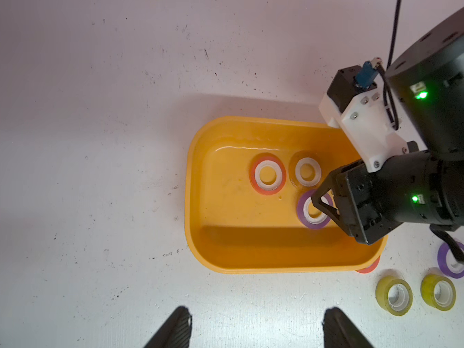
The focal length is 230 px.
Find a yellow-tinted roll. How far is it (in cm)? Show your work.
Position in the image: (396, 304)
Edges: (385, 310), (402, 279)
Span in pixels = sqrt((402 - 385)^2 + (310 - 279)^2) = 35 px
Physical span ≈ 4.8 cm
Distance from the camera = focal length * physical span / span in pixels = 230 * 4.8 / 35 = 31.5 cm
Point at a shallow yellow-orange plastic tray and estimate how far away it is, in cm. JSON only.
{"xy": [246, 234], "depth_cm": 32.0}
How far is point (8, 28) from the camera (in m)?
0.290
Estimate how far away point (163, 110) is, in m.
0.314
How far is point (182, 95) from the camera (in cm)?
32.0
